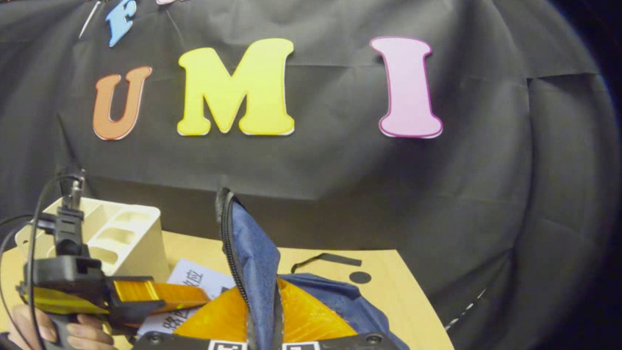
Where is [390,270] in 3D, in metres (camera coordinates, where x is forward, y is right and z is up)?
(0.570, 0.223, -0.274)

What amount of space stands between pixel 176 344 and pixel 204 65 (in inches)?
29.86

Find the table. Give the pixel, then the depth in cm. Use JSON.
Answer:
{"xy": [384, 302], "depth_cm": 43.4}

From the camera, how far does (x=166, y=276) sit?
418 mm

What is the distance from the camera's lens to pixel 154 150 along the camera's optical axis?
0.642m

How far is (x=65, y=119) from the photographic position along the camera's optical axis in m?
0.656

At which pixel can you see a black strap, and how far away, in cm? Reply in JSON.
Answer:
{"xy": [348, 261], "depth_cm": 61.5}

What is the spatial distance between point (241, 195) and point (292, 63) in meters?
0.428

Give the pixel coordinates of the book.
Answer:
(193, 276)

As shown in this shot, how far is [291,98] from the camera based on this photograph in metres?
0.595

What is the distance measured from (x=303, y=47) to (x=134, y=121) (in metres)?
0.609

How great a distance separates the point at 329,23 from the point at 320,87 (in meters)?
0.240

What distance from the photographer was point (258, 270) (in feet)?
0.377

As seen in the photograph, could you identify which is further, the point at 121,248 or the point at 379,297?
the point at 379,297

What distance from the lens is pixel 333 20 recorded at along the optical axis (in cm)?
56.2

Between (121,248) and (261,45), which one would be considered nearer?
(121,248)

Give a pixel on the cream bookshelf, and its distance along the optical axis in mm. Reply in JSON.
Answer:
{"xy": [123, 240], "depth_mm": 337}

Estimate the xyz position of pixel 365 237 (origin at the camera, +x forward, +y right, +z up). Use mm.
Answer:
(652, 158, -192)

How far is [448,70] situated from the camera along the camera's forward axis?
1.692 ft

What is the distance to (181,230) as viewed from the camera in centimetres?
66.5

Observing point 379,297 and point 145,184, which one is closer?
point 379,297
